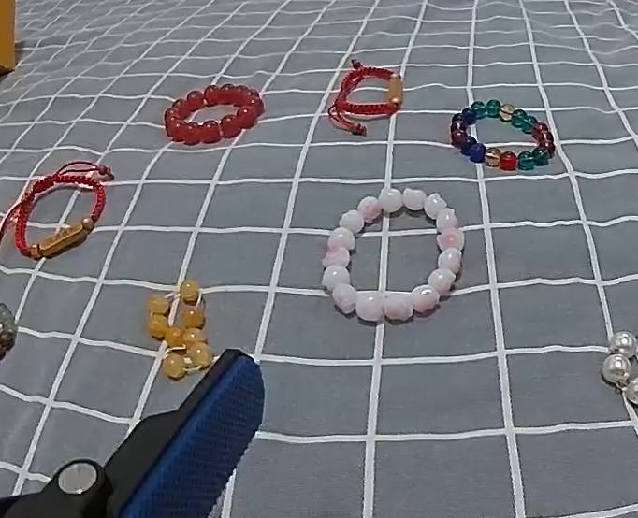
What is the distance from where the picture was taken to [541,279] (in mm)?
245

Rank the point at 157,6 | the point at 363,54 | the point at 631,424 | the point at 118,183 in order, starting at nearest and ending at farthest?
the point at 631,424, the point at 118,183, the point at 363,54, the point at 157,6

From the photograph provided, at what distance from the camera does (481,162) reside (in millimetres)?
315

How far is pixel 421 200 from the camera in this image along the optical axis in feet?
0.93

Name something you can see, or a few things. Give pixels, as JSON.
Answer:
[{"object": "multicoloured bead bracelet", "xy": [503, 135]}, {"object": "smaller red cord bracelet", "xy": [367, 94]}]

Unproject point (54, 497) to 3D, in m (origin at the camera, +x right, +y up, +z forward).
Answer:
(-0.042, -0.035, 0.074)

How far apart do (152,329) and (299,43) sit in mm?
313

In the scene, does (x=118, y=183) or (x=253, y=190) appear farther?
(x=118, y=183)

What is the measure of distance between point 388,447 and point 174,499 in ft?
0.42

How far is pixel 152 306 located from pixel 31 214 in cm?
14.1

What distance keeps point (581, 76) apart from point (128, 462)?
399 millimetres

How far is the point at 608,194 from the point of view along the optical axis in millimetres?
275

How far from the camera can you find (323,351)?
239 mm

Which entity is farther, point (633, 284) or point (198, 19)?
point (198, 19)

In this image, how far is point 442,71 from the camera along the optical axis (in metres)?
0.40

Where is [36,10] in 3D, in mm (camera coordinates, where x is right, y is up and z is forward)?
(-450, 337, 734)

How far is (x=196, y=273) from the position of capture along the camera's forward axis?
283 mm

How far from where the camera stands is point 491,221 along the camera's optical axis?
0.902 ft
